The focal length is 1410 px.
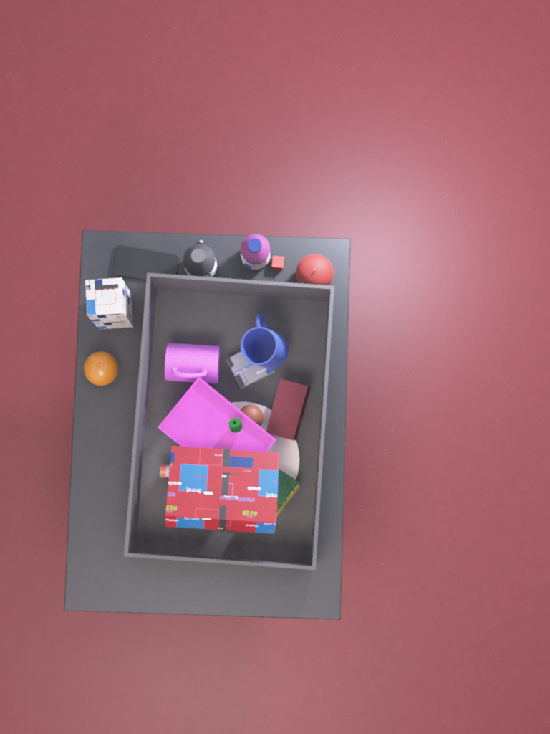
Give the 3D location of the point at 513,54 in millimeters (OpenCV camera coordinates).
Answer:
(657, -863, 3888)

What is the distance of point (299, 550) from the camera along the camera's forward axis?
310.1cm

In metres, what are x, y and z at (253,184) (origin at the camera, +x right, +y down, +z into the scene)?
(-0.060, -0.497, 3.845)

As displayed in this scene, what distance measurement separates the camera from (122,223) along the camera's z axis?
383.3cm

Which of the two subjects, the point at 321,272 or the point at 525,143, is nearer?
the point at 321,272

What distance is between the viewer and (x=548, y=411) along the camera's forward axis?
3776mm

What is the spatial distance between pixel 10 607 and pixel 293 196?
133.6 centimetres

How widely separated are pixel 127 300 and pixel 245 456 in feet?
1.418

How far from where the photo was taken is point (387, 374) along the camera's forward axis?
378.7cm

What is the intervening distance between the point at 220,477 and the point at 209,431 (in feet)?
0.382

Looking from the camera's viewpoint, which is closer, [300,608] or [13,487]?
[300,608]

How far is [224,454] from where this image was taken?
2.980 metres

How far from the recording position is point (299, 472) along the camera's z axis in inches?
122.86

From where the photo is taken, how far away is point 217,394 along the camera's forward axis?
9.925ft

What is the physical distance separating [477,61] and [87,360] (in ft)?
4.922

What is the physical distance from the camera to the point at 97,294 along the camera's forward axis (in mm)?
2958
